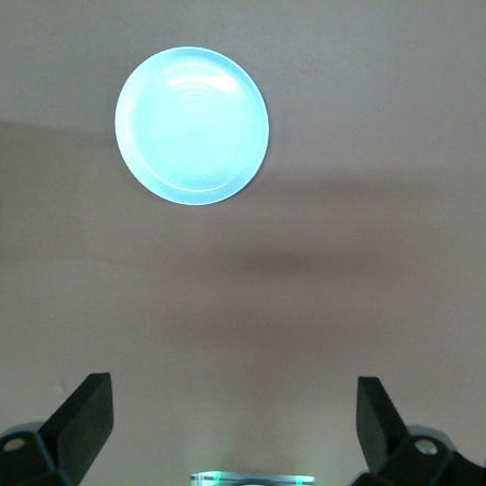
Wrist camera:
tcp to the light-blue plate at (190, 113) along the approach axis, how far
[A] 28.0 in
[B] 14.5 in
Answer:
[B]
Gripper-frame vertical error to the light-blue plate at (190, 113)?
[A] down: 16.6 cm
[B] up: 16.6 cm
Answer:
[B]
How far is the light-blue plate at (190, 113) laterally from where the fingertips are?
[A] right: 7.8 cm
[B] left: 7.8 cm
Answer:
[B]
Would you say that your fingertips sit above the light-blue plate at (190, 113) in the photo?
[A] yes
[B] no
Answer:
[B]
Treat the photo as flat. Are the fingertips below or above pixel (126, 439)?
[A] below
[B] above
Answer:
[B]
